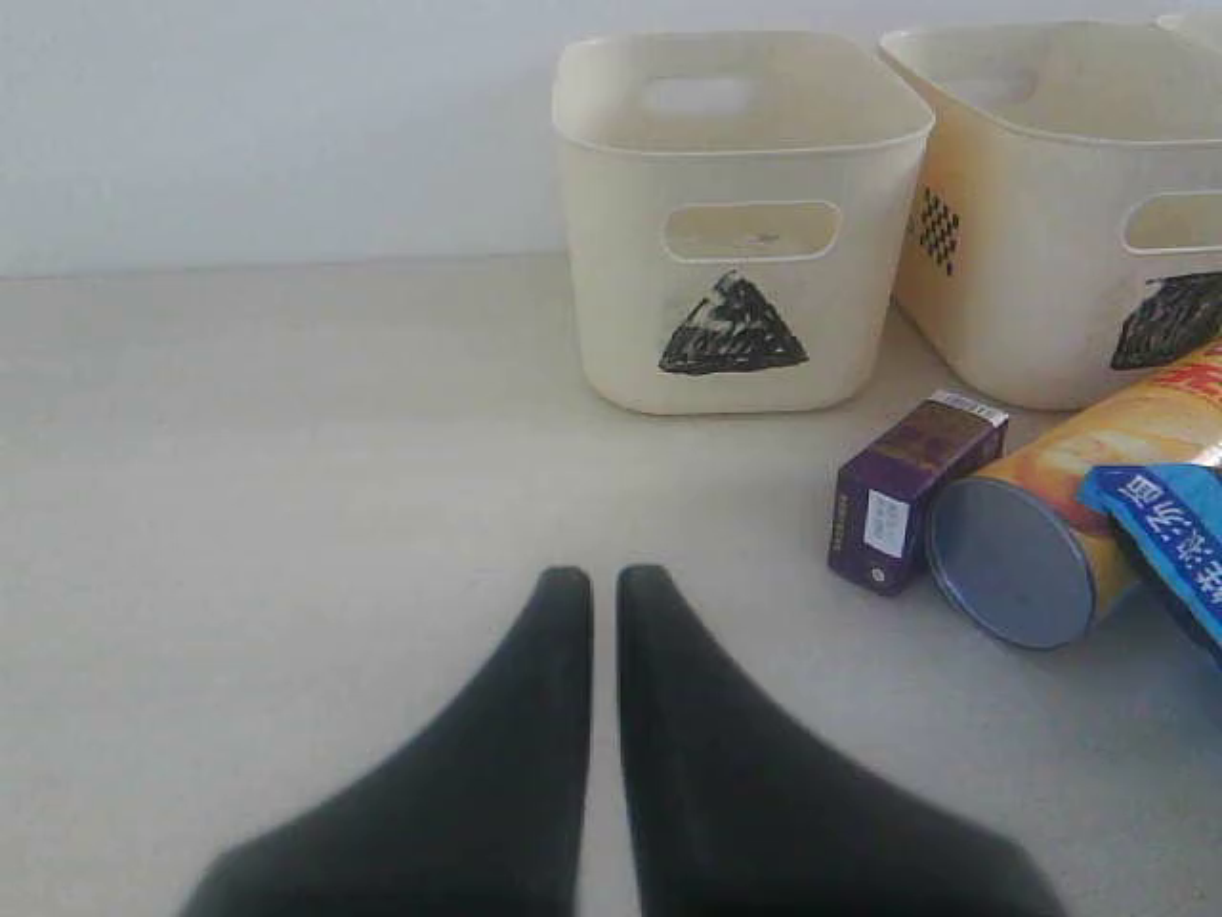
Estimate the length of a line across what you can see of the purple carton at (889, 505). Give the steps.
Physical size ≈ 9.6 cm
Edges: (842, 575), (965, 395)
Size in pixels = √((965 - 842)² + (575 - 395)²) = 218 px
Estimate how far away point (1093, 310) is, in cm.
45.3
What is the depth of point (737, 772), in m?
0.068
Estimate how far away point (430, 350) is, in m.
0.564
